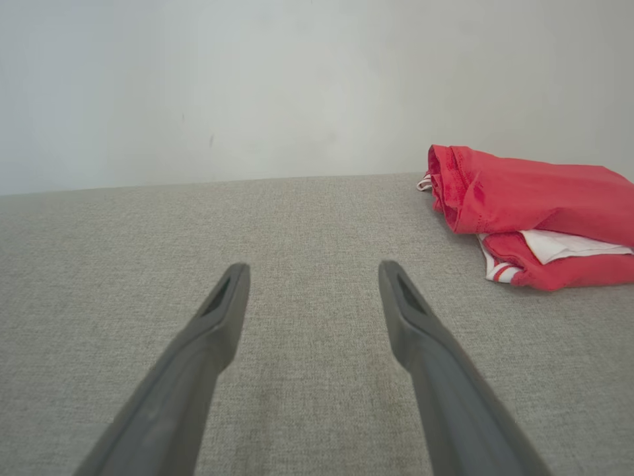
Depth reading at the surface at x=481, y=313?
about 7.1 inches
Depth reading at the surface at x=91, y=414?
about 5.3 inches
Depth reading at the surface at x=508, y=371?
about 5.9 inches
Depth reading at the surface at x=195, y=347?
about 2.9 inches
